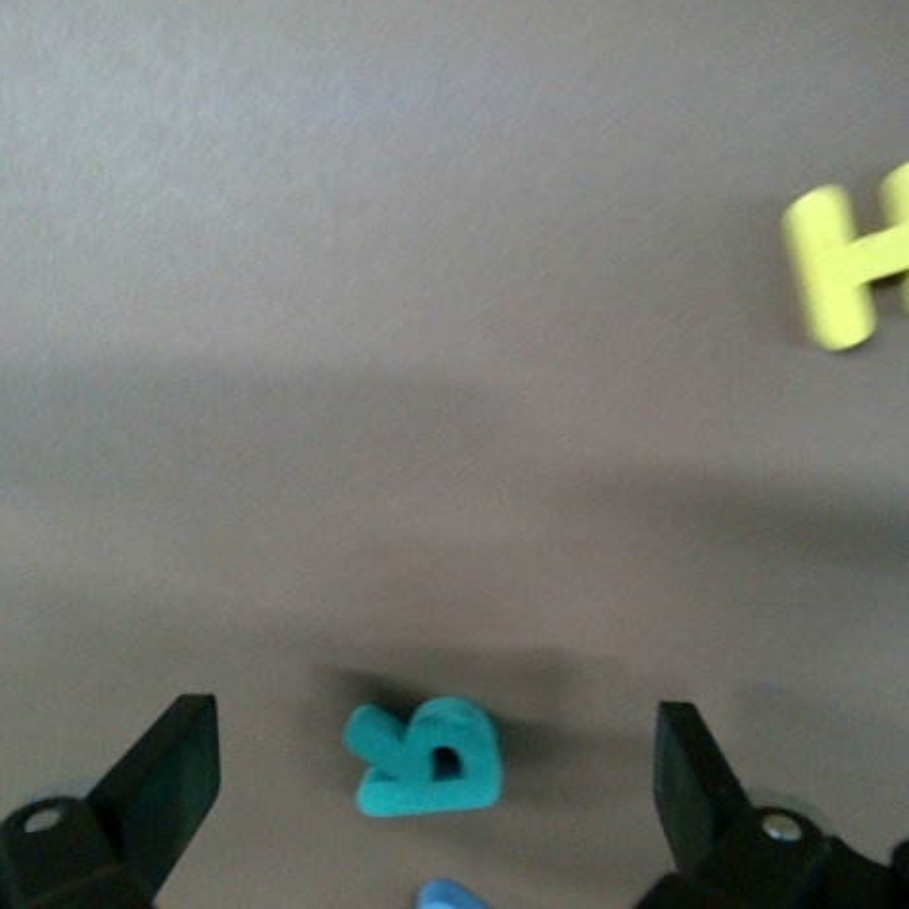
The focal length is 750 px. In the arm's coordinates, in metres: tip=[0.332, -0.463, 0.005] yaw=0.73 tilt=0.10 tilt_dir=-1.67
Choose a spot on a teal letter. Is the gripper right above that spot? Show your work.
Teal letter: pixel (426, 756)
Spot straight below the gripper: (442, 724)
Error right in the picture ≈ -0.004 m
Error up in the picture ≈ -0.009 m
Picture right, in the arm's axes = (cos(yaw), sin(yaw)) = (cos(0.73), sin(0.73)) = (0.745, 0.667)
Picture up, in the arm's axes = (-sin(yaw), cos(yaw)) = (-0.667, 0.745)
Move = error right * picture right + error up * picture up = -0.004 * (0.745, 0.667) + (-0.009) * (-0.667, 0.745) = (0.003, -0.009) m
Goal = tip + move = (0.332, -0.463) + (0.003, -0.009) = (0.335, -0.472) m
Length of the move = sqrt(0.003^2 + (-0.009)^2) = 0.009 m
Lined up (within 0.02 m)? 0.009 < 0.02, so yes
